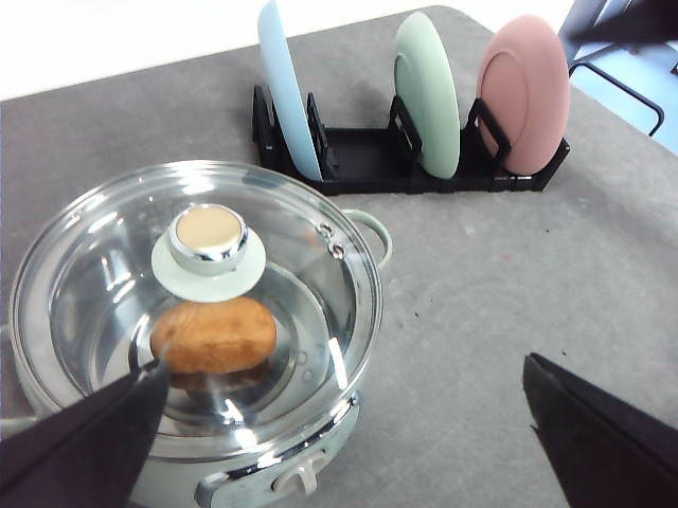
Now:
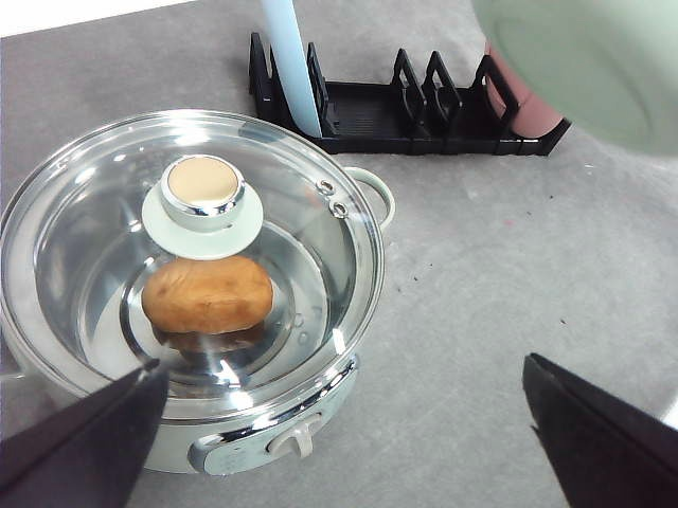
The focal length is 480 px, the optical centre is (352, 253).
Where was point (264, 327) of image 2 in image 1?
[268, 366]
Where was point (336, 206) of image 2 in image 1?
[335, 247]
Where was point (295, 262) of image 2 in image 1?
[298, 302]
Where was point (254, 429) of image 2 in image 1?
[259, 466]
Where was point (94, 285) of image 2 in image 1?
[105, 329]
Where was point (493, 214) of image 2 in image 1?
[490, 249]
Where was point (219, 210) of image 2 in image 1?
[224, 255]
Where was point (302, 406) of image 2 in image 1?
[306, 443]
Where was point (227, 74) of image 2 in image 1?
[231, 124]
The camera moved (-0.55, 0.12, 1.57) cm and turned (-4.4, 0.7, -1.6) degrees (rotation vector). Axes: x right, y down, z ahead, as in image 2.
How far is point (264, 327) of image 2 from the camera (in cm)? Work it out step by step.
In image 1: (268, 366)
Lens distortion: small
With the camera's turn undone = (268, 366) rotated by (4.4, -0.7, 1.6) degrees = (261, 325)
Disparity in x = 261 - 264 = -3 px, too small to triangulate
Estimated depth ~ 41.4 cm
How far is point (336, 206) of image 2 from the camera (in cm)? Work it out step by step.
In image 1: (335, 247)
Lens distortion: small
With the camera's turn undone = (335, 247) rotated by (4.4, -0.7, 1.6) degrees = (330, 209)
Disparity in x = 330 - 336 = -6 px, too small to triangulate
Estimated depth ~ 37.2 cm
